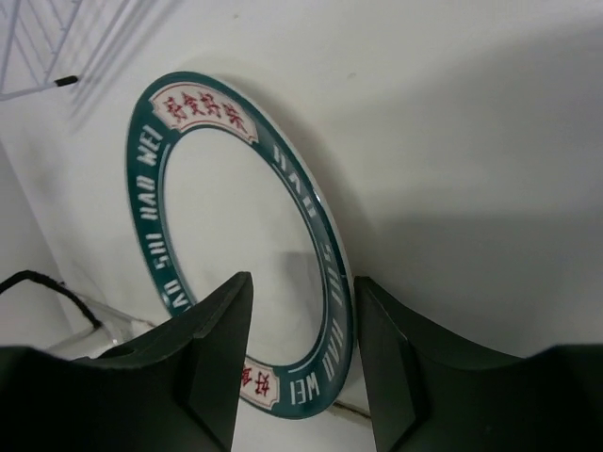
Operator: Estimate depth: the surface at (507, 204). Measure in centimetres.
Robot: Close to 9.8 cm.
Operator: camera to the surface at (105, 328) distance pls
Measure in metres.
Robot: I'd say 0.445 m.
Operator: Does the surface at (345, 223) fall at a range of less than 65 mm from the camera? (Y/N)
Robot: N
